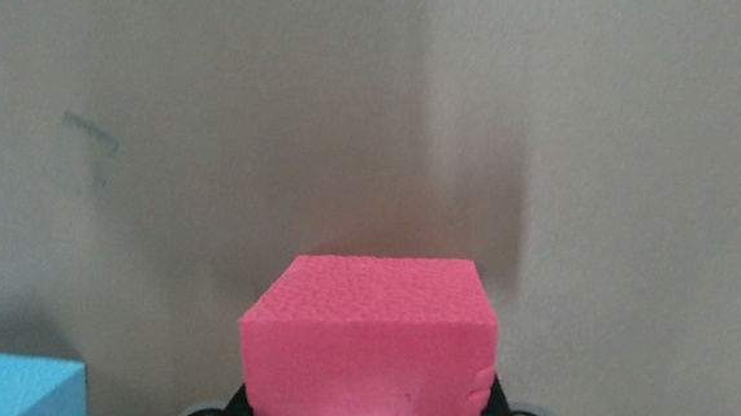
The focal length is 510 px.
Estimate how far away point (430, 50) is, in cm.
16.1
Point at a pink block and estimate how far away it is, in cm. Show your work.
Pixel: (371, 352)
Opposite edges: (246, 382), (490, 382)
Size in the image = 490 − 246 = 244 px
Physical size ≈ 5.6 cm
Depth = focal length × physical size / size in the image = 510 × 5.6 / 244 = 11.7 cm
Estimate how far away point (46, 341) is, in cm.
17.8
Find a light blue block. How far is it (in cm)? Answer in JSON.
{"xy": [35, 393], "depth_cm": 16.1}
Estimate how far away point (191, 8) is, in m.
0.158
